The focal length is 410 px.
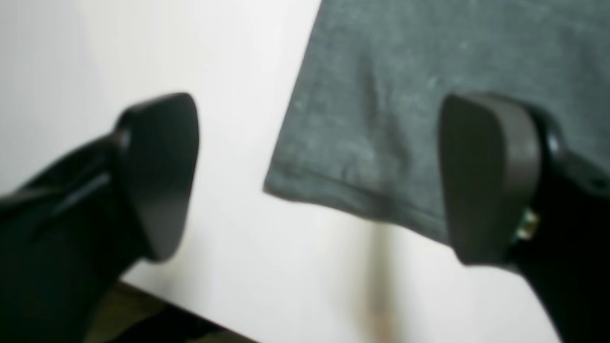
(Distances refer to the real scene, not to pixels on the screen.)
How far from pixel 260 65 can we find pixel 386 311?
122mm

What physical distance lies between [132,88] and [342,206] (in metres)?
0.12

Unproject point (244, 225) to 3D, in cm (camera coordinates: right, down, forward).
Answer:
(-2.7, 2.5, 19.1)

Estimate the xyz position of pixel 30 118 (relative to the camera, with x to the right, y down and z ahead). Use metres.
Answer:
(-0.140, -0.028, 0.212)

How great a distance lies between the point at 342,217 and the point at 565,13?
0.12 metres

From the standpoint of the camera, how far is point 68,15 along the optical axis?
0.20 meters

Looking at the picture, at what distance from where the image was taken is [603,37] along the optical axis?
0.495 feet

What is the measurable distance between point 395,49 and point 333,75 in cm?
2.9

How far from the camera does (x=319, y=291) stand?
0.18 meters

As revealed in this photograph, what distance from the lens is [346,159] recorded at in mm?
177

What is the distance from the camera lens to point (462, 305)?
17.2 centimetres

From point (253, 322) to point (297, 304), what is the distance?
2.3 centimetres

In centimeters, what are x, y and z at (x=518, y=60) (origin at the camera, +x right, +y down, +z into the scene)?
(8.9, -4.6, 16.1)

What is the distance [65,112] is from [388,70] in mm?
161

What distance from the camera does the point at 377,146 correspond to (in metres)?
0.17

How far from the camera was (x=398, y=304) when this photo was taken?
0.18m

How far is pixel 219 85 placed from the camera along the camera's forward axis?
187 mm

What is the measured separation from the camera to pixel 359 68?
172 millimetres
